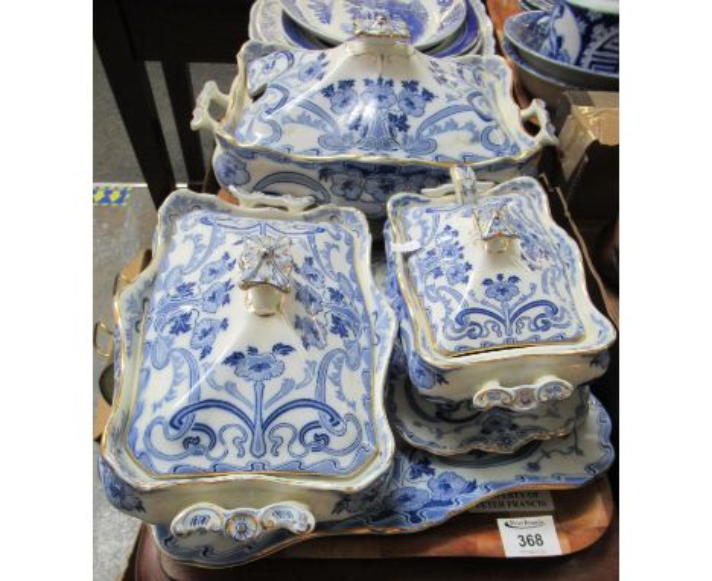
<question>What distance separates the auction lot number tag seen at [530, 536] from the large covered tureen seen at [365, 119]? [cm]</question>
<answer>Around 40.6 cm</answer>
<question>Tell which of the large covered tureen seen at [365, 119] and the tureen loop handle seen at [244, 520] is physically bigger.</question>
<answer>The large covered tureen</answer>
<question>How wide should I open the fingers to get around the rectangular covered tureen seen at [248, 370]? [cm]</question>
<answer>Around 20.5 cm</answer>
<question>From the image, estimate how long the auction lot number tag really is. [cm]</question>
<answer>Around 4.8 cm</answer>
